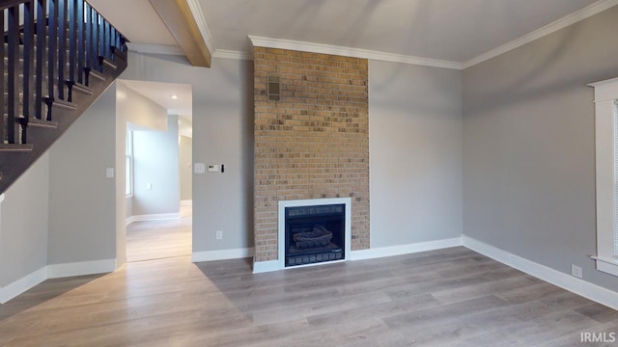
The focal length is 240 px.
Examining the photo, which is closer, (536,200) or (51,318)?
(51,318)

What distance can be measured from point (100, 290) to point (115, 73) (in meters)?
2.33

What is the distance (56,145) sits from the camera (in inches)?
108

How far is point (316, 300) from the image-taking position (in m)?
2.33

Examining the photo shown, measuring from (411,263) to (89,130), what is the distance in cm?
427

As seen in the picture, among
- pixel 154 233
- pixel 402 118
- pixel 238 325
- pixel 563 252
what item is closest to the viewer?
pixel 238 325

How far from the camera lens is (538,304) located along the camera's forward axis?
226 centimetres

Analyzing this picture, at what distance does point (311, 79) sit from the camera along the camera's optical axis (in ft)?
10.1

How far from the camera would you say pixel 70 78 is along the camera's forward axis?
6.34ft

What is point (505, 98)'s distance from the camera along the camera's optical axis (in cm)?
311

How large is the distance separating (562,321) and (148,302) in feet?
12.0

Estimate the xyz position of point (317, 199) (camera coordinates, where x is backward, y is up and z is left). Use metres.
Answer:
(-3.15, -0.33, -0.11)

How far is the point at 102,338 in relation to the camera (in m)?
1.82

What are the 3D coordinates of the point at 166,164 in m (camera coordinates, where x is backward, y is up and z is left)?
(-5.68, 0.22, 3.34)

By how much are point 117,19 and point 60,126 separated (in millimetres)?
1322

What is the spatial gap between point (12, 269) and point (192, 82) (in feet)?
8.61

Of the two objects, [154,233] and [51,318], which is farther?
[154,233]

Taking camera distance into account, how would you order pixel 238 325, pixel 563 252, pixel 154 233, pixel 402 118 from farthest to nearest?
pixel 154 233 → pixel 402 118 → pixel 563 252 → pixel 238 325

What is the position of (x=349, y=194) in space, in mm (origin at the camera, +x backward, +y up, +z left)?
(-3277, -281, -542)

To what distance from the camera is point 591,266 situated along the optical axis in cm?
233

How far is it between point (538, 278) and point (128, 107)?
563 centimetres

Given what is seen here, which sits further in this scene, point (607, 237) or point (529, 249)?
point (529, 249)

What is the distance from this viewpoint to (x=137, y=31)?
8.61 ft
